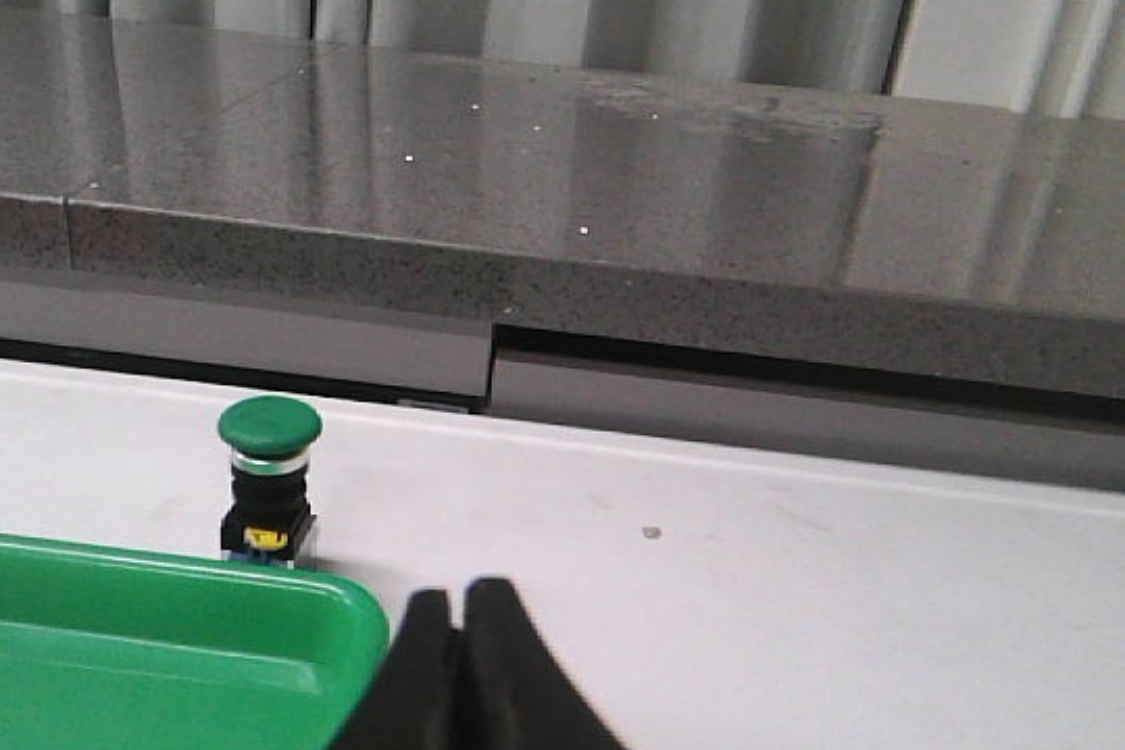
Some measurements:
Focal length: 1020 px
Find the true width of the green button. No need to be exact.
37 mm.
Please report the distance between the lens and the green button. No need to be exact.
377 mm.
